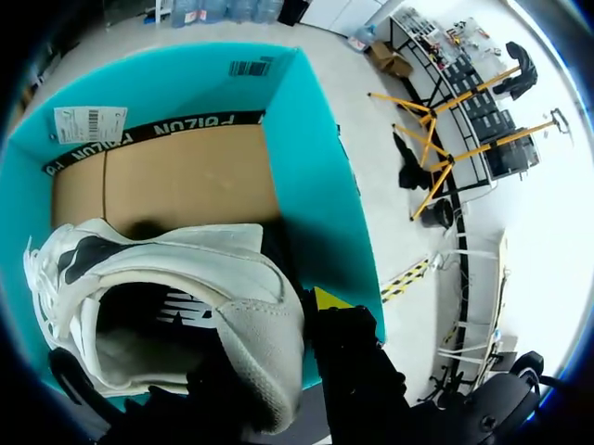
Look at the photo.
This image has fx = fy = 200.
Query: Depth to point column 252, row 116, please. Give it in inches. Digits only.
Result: 9.7
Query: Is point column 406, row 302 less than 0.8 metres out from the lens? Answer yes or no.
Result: no
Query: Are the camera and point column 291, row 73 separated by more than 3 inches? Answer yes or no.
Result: yes
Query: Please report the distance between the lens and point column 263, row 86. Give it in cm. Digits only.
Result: 18.8
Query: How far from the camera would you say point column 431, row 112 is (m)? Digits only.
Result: 1.370
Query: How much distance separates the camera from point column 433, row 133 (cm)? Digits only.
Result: 190.1
